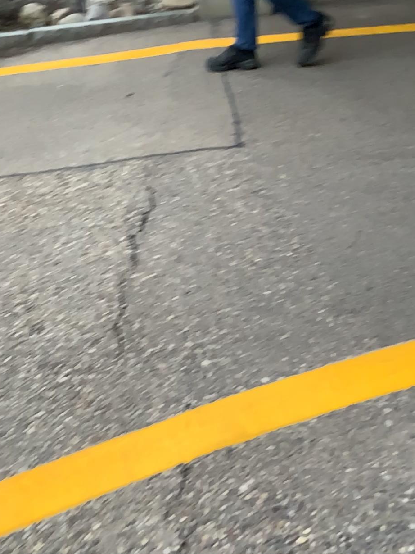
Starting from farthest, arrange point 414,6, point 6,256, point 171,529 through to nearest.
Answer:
1. point 414,6
2. point 6,256
3. point 171,529

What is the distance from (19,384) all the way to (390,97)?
7.94ft

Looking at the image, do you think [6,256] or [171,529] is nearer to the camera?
[171,529]

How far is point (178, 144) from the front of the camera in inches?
127

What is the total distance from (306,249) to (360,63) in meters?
2.01

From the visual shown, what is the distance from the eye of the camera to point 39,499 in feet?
5.35

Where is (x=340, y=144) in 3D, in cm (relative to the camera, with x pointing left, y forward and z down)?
(-57, 309, -57)

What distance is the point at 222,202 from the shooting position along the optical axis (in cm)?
272

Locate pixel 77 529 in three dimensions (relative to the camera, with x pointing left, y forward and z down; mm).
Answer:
(286, 1552, 553)

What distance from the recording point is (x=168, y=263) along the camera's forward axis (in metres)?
2.39

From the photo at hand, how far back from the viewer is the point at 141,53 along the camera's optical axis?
4554 millimetres

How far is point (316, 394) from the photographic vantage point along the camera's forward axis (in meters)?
1.83

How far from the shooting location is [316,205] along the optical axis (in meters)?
2.65

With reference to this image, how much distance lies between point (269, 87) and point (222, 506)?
2.66 m

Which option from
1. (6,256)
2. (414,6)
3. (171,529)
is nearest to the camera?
(171,529)

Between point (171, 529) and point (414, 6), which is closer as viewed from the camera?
point (171, 529)

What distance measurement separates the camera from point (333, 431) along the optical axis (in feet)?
5.66

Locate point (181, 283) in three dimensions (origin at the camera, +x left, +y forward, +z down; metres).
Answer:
(0.08, 2.29, 0.02)

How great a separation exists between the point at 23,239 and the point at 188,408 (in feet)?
3.72

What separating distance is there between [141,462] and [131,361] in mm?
380

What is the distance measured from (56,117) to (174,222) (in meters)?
1.46

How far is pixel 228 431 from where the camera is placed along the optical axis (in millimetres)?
1750
